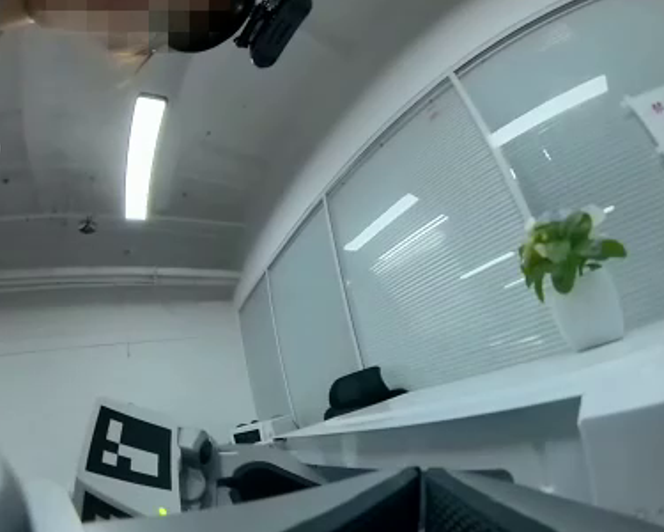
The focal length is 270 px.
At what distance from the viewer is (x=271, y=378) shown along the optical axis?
251.7 centimetres

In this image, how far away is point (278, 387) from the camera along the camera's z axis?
7.822 feet

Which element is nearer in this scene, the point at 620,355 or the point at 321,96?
the point at 620,355

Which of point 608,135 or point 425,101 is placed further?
point 425,101

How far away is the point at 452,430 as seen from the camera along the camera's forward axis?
10.8 cm

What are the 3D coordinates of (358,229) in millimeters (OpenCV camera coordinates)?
(148, -213, 1601)

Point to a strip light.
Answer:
(142, 156)

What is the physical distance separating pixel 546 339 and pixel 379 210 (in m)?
1.062

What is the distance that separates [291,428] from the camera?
1948 millimetres

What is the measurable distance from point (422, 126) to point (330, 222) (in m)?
0.823

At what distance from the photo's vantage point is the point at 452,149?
1.133 m

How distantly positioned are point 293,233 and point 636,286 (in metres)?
2.194

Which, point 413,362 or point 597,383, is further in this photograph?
point 413,362

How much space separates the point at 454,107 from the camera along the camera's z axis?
1.164 metres

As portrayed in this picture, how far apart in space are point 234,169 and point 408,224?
253.1 centimetres

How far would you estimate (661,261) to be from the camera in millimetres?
402

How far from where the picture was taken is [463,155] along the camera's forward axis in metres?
1.078

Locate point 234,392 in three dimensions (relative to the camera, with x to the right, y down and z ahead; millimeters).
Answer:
(-1209, 1387, 2982)
